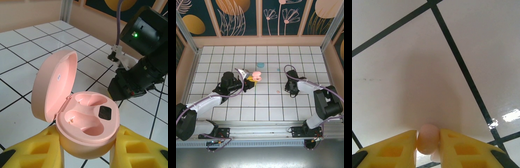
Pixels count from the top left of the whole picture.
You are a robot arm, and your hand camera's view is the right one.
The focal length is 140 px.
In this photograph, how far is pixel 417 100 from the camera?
9.6 cm

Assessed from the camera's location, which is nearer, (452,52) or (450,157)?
(450,157)

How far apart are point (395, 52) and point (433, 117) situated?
0.170ft

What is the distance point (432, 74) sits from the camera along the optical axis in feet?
0.300

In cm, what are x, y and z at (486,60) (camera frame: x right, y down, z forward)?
(3.1, -1.4, 8.7)

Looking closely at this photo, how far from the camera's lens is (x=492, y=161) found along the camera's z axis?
0.056 meters

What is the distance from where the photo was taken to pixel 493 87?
0.296 ft

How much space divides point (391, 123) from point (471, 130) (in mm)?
58

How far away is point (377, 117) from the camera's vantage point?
101mm

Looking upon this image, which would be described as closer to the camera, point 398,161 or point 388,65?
point 398,161

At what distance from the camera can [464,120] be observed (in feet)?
0.314

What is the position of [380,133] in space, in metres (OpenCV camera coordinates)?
(-0.043, 0.039, 0.103)

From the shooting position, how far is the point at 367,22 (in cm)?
8.8

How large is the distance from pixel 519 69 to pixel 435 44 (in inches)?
2.10

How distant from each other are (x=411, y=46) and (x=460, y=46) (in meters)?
0.031

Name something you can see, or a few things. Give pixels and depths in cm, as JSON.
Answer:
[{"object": "pale pink earbud", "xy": [428, 138], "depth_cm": 8.6}]

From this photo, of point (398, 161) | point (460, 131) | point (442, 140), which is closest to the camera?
point (398, 161)

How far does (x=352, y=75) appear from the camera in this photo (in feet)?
0.314
